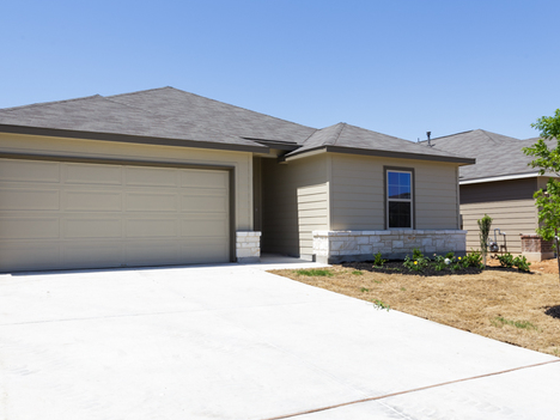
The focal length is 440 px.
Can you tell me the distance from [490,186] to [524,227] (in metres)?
1.92

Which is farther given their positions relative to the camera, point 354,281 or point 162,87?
point 162,87

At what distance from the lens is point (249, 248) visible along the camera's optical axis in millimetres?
11237

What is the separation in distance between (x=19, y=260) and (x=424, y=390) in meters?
8.76

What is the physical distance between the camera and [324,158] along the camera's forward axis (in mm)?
11569

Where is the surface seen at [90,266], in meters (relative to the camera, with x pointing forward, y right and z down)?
(9.66, -4.30, 1.27)

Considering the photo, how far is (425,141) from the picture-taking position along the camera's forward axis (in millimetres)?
24982

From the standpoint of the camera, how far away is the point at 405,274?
9.75 m

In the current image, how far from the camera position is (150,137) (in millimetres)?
9892

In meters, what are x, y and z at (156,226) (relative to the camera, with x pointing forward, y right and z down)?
(10.38, -2.99, 0.40)

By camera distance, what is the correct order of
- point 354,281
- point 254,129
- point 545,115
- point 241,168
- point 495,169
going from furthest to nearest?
point 495,169 > point 254,129 > point 241,168 > point 354,281 > point 545,115

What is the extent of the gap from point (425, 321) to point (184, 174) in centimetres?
701

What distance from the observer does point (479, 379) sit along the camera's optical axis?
3.59 meters

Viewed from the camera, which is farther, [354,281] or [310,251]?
[310,251]

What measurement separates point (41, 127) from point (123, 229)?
2.79 meters

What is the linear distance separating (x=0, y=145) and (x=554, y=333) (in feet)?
33.0

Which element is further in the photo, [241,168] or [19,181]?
[241,168]

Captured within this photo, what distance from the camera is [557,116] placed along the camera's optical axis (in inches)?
244

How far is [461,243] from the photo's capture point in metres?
13.6

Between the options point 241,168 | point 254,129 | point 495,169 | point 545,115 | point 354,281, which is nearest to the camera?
point 545,115

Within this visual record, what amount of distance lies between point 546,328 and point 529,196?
10776 millimetres

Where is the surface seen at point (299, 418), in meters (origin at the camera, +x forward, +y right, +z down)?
(2.79, 0.12, 1.33)

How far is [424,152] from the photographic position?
42.2 ft
